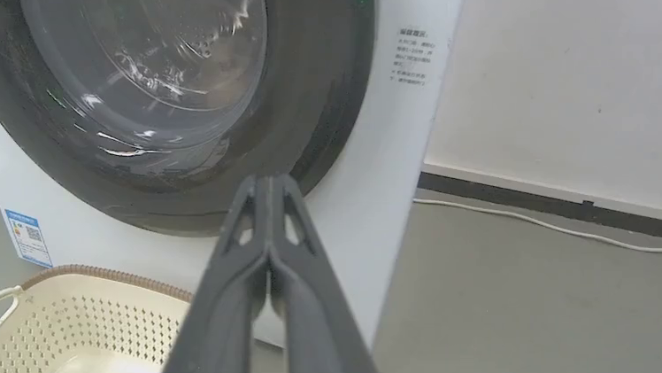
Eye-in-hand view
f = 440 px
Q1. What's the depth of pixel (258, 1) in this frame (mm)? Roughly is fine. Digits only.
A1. 392

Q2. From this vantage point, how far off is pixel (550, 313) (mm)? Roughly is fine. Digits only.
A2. 809

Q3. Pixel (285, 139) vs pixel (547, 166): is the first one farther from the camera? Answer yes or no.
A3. no

